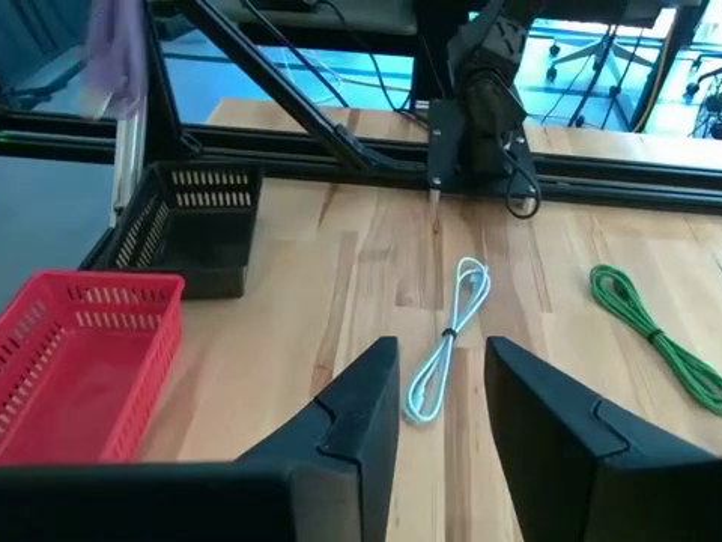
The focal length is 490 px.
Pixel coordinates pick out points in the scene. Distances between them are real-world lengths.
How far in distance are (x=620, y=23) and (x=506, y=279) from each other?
56.6 centimetres

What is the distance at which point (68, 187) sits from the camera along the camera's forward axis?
1968 mm

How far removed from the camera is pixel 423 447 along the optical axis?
34.3 cm

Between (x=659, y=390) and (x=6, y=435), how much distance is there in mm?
484

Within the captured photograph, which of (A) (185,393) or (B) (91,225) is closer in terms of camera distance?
(A) (185,393)

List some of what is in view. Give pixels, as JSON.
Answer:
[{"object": "white cable", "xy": [445, 354]}]

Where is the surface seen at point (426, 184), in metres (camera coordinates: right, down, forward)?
(0.077, -0.099, 0.558)

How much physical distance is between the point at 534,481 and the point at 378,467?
0.025 meters

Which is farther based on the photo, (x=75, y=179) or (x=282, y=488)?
(x=75, y=179)

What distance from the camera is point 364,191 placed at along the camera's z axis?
0.564m

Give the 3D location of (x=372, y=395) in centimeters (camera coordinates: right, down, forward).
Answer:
(0.2, 1.9, 7.6)

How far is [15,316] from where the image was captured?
1.206 feet

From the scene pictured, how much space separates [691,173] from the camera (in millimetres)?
565

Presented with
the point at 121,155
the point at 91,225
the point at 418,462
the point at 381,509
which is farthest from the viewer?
the point at 91,225

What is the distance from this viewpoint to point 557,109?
8.594 ft

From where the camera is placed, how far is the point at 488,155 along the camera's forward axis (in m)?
0.531

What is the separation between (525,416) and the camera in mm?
77

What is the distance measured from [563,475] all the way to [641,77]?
346.1cm
